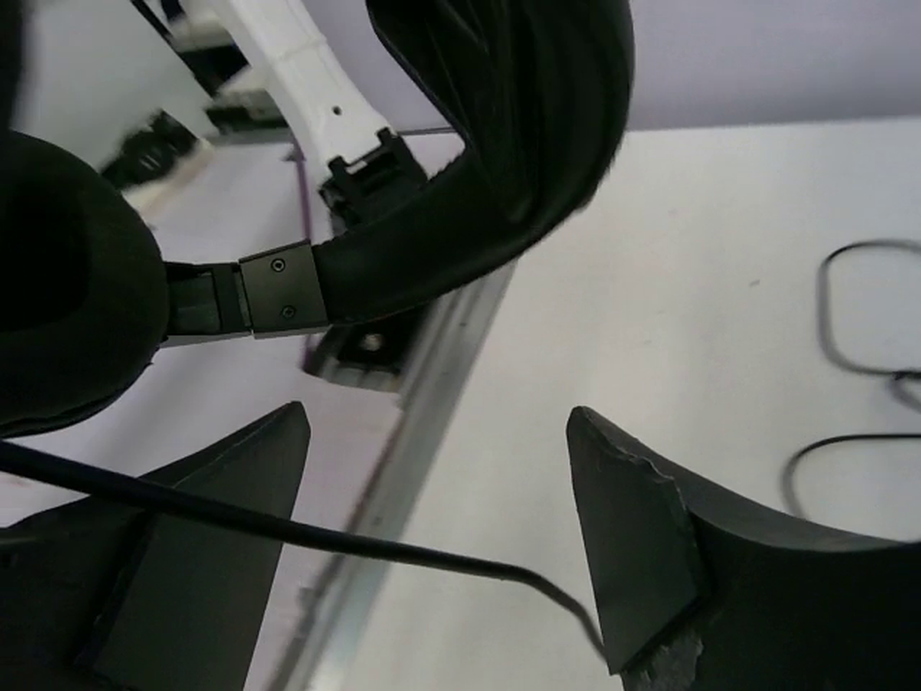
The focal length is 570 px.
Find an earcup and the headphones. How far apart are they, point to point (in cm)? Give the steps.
Earcup: at (84, 291), depth: about 13.3 cm
Headphones: at (528, 78), depth: about 11.8 cm
Gap in the image plane: about 11.3 cm
Depth gap = 13.3 - 11.8 = 1.5 cm
Straight-line distance = sqrt(gap in the image plane^2 + depth gap^2) = sqrt(11.3^2 + 1.5^2) = 11.4 cm
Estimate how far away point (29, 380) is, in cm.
12.1
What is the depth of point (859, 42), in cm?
54.5
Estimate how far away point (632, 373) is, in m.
0.426
